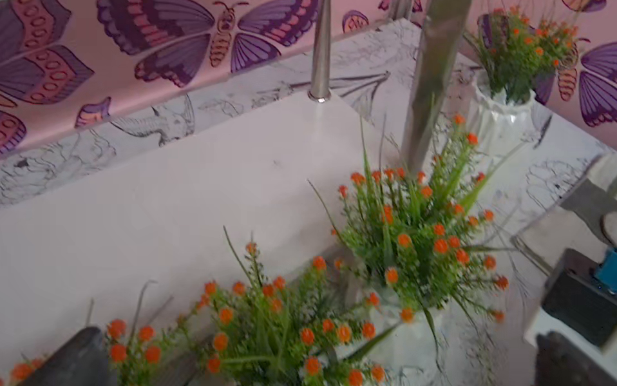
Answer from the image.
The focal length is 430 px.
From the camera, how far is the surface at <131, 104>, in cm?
Approximately 64 cm
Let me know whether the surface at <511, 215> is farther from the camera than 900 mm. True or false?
False
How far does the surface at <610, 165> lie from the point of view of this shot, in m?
Approximately 0.58 m
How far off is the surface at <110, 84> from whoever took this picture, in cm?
Approximately 61 cm
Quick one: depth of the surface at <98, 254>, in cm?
Approximately 40 cm
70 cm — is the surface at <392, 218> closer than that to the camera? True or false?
True
